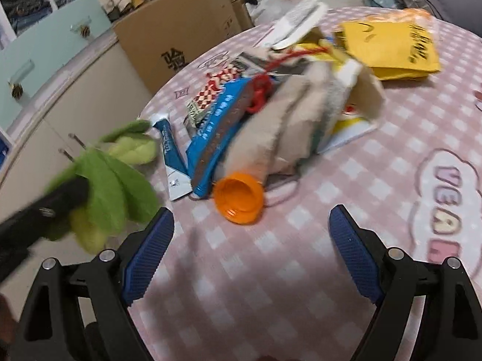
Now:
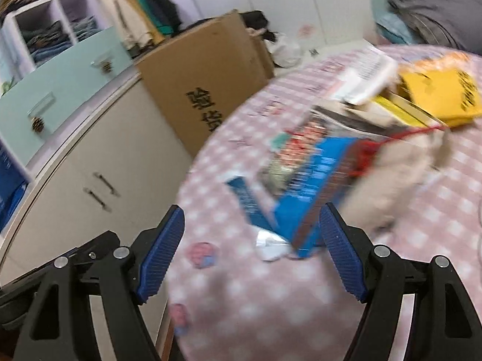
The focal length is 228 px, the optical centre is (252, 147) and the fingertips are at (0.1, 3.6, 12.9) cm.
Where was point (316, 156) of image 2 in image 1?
[221, 95]
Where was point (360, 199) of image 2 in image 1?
[245, 135]
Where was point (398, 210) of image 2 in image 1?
[291, 151]
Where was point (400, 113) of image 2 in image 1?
[320, 55]
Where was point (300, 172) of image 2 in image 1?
[208, 111]
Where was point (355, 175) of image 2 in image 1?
[249, 112]
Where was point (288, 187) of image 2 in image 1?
[199, 127]
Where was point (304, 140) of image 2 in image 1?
[218, 81]
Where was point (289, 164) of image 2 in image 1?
[204, 105]
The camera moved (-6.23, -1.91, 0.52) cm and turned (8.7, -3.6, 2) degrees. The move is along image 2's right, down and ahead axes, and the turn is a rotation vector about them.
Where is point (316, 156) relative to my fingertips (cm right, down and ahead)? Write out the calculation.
In image 1: (221, 95)
Lens distortion: small
Without the rotation = (221, 95) rotated by (-8.7, 3.6, -2) degrees = (235, 132)
Disparity in x = 235 - 316 = -81 px
Pixels from centre = 235 - 252 = -17 px
Depth = (focal length * move right - pixels from centre * move ahead) / disparity = (228 * (-6.23) - (-17) * 0.52) / (-81) = (-1420.44 - (-8.84)) / (-81) = -1411.6 / (-81) = 17.4 cm
Right of the camera: about 5.1 cm
Down from the camera: about 0.7 cm
Offset = (right, down, depth) - fingertips = (5.1, 0.7, 17.4) - (0.1, 3.6, 12.9) = (5.0, -2.9, 4.5) cm
Between the fingers? no
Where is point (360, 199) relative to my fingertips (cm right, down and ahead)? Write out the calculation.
In image 1: (245, 135)
Lens distortion: too large to triangulate
Depth: about 13.0 cm
Right of the camera: about 6.8 cm
Down from the camera: about 3.3 cm
Offset = (right, down, depth) - fingertips = (6.8, 3.3, 13.0) - (0.1, 3.6, 12.9) = (6.7, -0.3, 0.1) cm
Between the fingers? no
